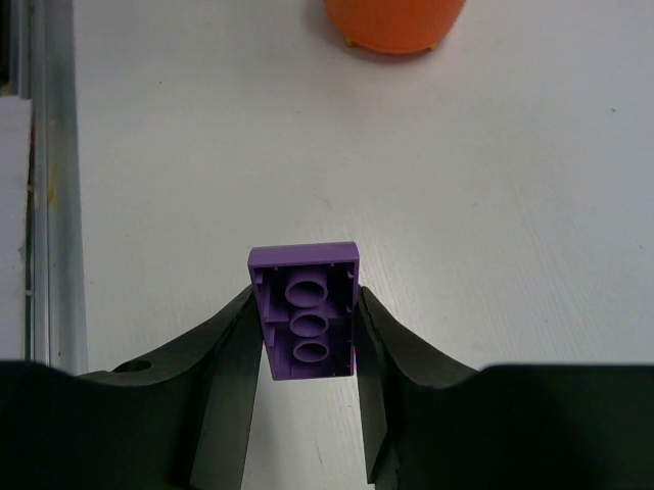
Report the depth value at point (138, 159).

0.358 metres

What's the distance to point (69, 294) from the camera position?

0.314 metres

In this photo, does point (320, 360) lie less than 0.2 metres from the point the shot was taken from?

yes

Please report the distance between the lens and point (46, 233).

0.330 metres

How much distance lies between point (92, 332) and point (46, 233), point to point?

0.097 metres

